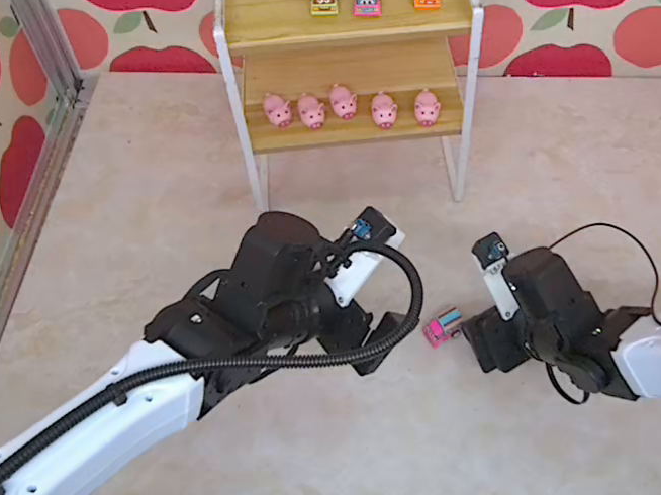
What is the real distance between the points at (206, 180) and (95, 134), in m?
0.214
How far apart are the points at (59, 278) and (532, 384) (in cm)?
64.4
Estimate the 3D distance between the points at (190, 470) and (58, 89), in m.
0.703
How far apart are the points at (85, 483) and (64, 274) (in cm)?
58.2
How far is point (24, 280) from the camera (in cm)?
100.6
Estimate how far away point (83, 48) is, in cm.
122.5
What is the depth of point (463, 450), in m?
0.859
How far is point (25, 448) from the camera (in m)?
0.471
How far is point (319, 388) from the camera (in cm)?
90.9
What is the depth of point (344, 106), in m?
0.956
